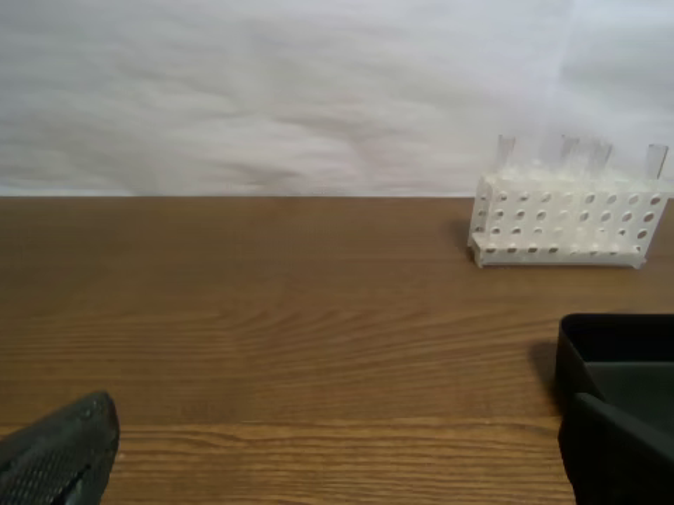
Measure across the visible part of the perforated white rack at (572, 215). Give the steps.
Physical size ≈ 18.4 cm
Edges: (475, 201), (665, 203)
Size in pixels = √((665 - 475)² + (203 - 201)²) = 190 px
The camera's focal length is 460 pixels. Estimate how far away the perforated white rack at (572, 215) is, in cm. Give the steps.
Distance = focal length · physical size / size in pixels = 460 · 18.4 / 190 = 44.5 cm
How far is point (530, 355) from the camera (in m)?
0.371
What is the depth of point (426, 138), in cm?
60.5
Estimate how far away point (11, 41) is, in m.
0.542
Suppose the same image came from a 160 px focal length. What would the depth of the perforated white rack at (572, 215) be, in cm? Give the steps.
Distance = focal length · physical size / size in pixels = 160 · 18.4 / 190 = 15.5 cm
